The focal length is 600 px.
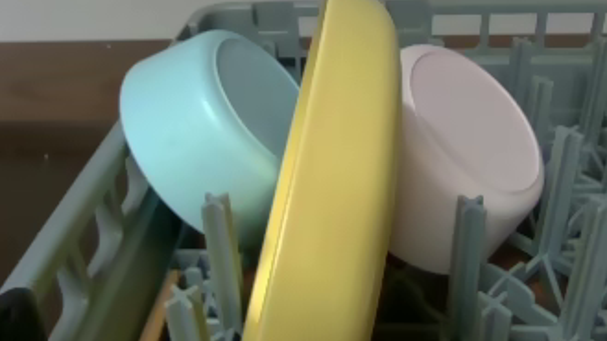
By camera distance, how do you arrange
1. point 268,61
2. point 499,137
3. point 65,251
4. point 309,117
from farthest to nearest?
point 268,61, point 499,137, point 65,251, point 309,117

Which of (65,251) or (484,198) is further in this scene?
(484,198)

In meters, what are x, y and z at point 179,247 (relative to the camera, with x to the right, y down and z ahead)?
(-0.068, 0.042, 0.338)

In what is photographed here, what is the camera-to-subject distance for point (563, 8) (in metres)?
0.394

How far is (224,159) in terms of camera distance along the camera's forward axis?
271 mm

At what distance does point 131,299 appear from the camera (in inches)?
11.12

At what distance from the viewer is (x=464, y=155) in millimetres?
261

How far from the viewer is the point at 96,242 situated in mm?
282

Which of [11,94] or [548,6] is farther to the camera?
[11,94]

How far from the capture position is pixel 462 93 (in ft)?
0.953

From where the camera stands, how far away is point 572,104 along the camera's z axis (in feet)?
1.385

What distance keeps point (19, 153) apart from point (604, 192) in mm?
409

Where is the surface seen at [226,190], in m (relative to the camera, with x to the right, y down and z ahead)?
(-0.035, 0.009, 0.276)

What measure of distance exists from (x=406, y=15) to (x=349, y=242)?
313mm

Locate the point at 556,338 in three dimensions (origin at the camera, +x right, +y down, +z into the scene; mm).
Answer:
(116, 77, 276)

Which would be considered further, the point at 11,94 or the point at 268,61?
the point at 11,94

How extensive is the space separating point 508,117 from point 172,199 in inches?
6.68

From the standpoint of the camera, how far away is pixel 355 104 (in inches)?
5.42

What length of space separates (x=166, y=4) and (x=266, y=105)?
1.129 feet

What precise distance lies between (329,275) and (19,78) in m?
0.540

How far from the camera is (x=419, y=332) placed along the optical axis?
284 mm

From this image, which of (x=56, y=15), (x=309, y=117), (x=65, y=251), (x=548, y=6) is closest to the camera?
(x=309, y=117)

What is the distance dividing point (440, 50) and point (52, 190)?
0.277 meters
